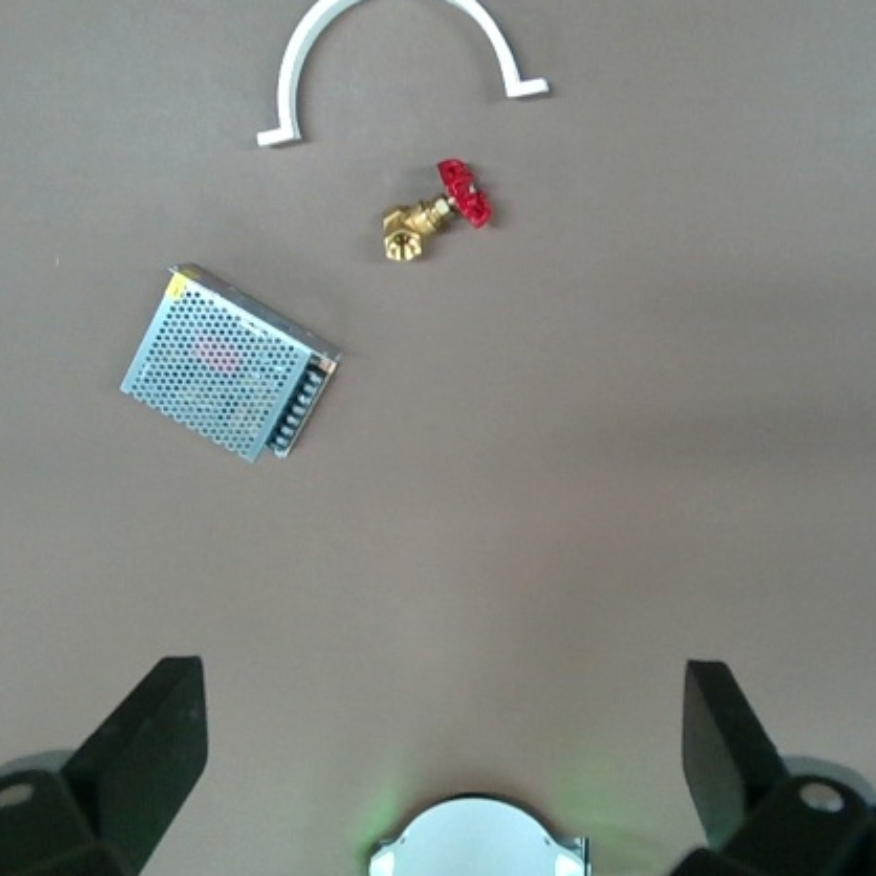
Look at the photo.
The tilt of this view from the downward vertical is 19°.
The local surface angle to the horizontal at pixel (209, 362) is 4°.
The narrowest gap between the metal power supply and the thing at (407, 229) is 77 mm.
